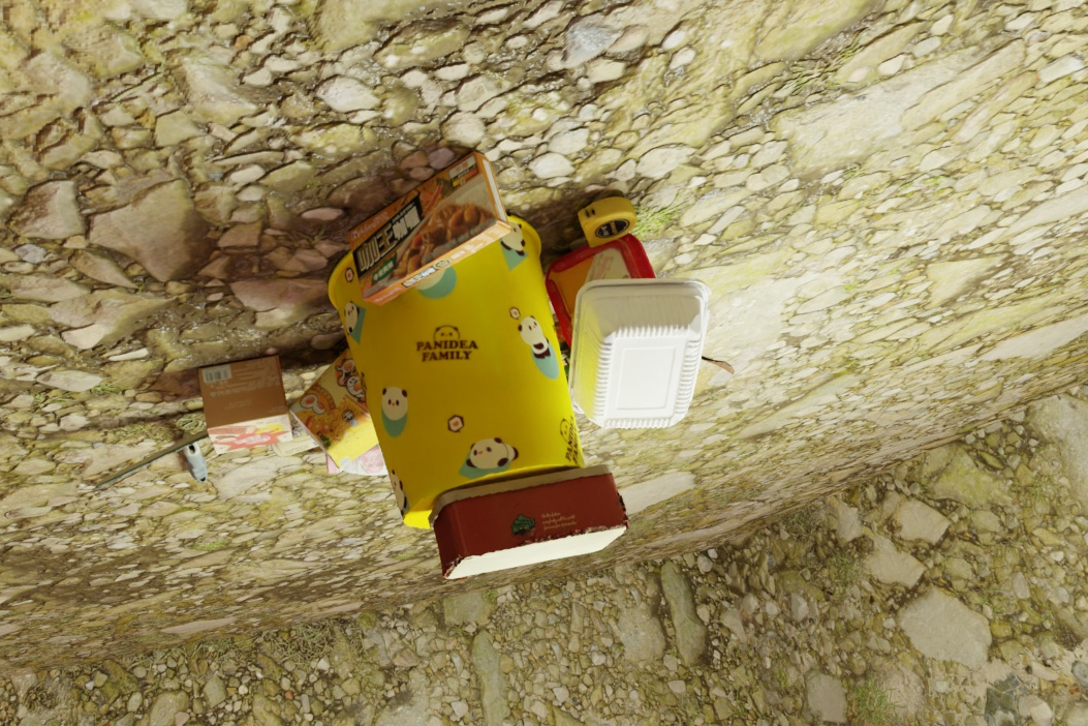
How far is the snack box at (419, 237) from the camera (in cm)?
84.4
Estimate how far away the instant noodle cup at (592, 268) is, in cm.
105.3
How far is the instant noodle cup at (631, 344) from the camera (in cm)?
97.1
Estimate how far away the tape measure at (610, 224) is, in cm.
95.3
